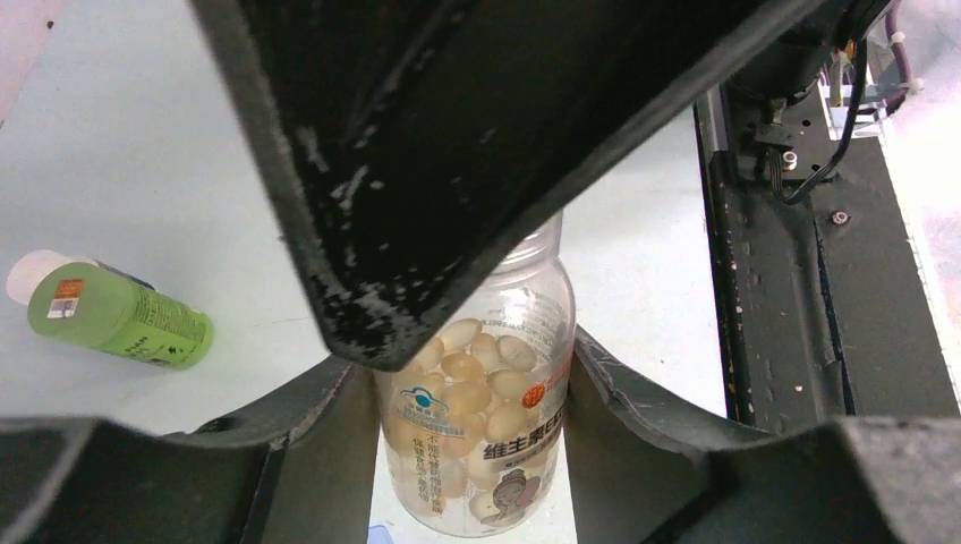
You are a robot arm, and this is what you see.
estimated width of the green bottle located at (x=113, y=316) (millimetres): 50
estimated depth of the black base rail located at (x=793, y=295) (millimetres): 334
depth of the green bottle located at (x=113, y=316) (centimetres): 30.3
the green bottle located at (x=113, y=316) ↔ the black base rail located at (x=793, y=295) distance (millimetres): 448
